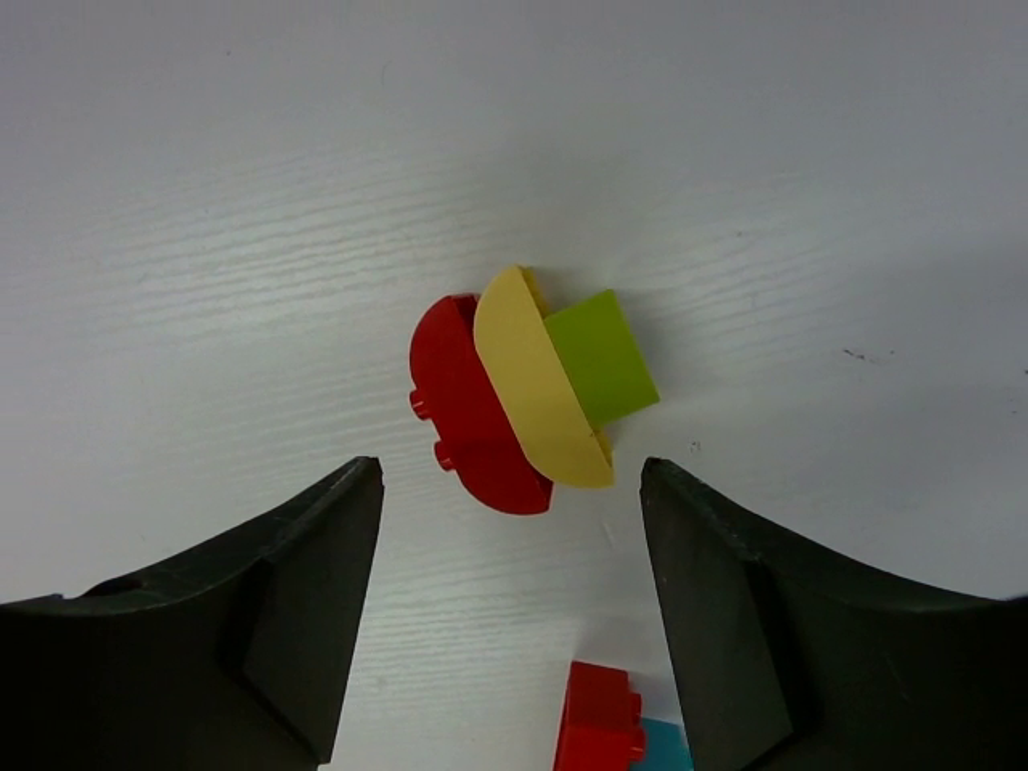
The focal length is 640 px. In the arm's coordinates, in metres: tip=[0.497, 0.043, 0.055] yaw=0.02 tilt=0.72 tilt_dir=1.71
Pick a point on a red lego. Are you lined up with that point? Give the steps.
Red lego: at (455, 397)
Going straight down, the gripper lands at: (517, 452)
Offset right in the picture ≈ -0.017 m
Offset up in the picture ≈ 0.014 m
Picture right, in the arm's axes = (cos(yaw), sin(yaw)) = (cos(0.02), sin(0.02)) = (1.000, 0.020)
Picture up, in the arm's axes = (-sin(yaw), cos(yaw)) = (-0.020, 1.000)
Move = offset right × picture right + offset up × picture up = -0.017 × (1.000, 0.020) + 0.014 × (-0.020, 1.000) = (-0.017, 0.014) m
Target = tip + move = (0.497, 0.043) + (-0.017, 0.014) = (0.480, 0.057) m
Distance to move = √((-0.017)² + 0.014²) = 0.022 m
Lined up (within 0.02 m)? 0.022 ≥ 0.02, so no
